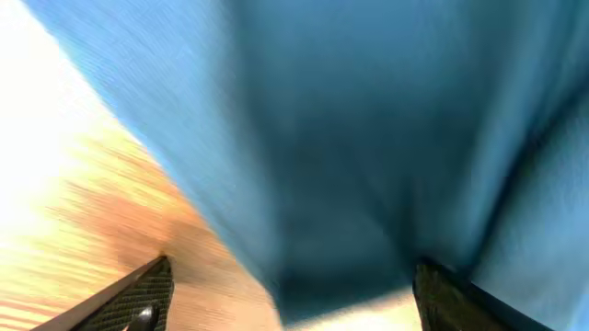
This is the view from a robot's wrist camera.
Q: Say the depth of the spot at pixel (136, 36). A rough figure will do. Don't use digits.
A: Six centimetres.
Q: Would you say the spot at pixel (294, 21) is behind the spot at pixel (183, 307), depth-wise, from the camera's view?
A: No.
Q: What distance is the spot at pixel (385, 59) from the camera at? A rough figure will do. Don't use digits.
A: Eight centimetres.
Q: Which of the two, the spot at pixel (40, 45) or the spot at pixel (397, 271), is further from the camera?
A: The spot at pixel (397, 271).
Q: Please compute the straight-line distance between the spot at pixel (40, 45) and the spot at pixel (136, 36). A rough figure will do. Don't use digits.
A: Two centimetres.
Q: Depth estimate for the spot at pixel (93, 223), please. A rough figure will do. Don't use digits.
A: Eight centimetres.
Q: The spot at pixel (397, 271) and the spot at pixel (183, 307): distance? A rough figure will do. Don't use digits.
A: Eight centimetres.
